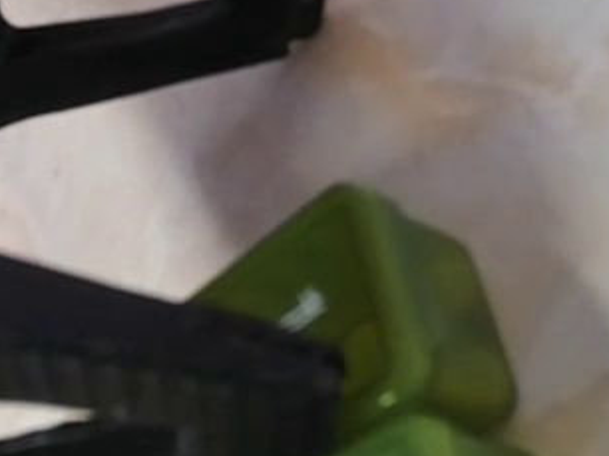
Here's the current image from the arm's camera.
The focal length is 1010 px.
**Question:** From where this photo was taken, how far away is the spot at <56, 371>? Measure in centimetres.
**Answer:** About 8.8 centimetres.

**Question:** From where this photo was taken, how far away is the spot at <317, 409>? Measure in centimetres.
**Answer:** About 9.9 centimetres.

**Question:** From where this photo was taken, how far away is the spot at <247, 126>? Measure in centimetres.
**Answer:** About 17.5 centimetres.

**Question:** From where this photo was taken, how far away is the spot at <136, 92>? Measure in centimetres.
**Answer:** About 17.5 centimetres.

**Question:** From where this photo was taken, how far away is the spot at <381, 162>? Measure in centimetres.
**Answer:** About 14.9 centimetres.

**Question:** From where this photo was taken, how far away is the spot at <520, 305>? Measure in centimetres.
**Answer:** About 12.5 centimetres.

